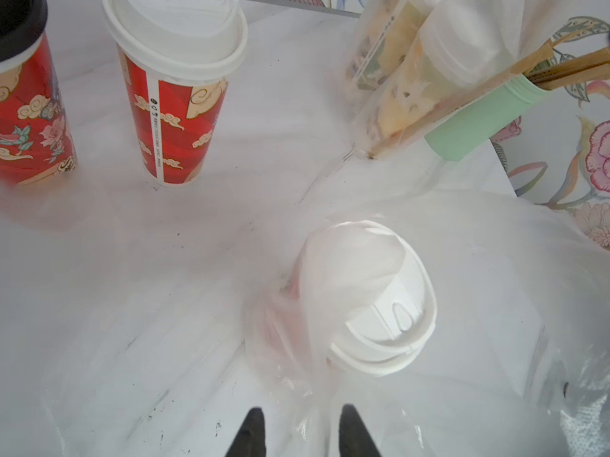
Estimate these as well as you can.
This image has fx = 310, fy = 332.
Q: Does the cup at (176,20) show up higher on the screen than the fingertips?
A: Yes.
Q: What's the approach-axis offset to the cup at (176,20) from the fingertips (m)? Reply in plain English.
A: The forward offset of the cup at (176,20) from the gripper's fingertips along the tool axis is 0.163 meters.
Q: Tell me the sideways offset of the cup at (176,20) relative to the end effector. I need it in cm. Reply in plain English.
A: With respect to the gripper tips, the lateral displacement of the cup at (176,20) is 7.6 centimeters left.
